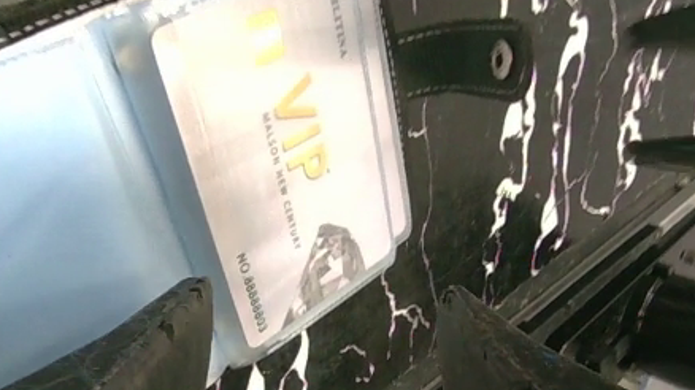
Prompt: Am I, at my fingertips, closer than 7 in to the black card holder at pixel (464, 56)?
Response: Yes.

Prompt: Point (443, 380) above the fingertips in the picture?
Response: No.

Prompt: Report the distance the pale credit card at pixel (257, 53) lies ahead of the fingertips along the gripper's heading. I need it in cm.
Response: 4.3 cm.

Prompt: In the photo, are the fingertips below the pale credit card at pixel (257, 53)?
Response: Yes.

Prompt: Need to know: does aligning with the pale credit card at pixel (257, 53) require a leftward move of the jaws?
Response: Yes.

